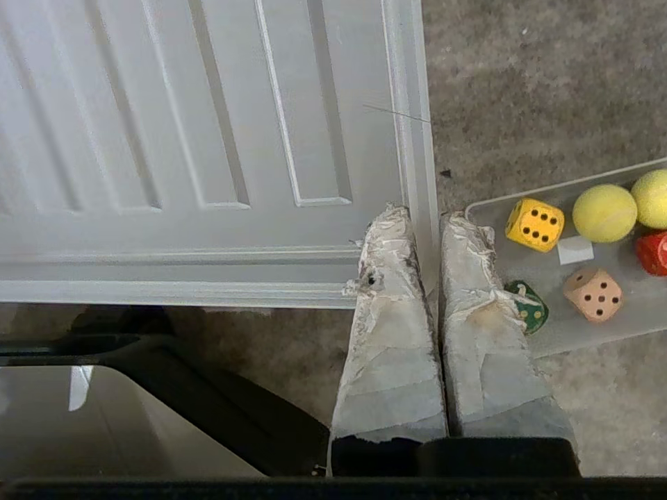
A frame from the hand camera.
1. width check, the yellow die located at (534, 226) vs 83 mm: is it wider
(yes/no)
No.
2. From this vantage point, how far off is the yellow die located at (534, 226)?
50.1 cm.
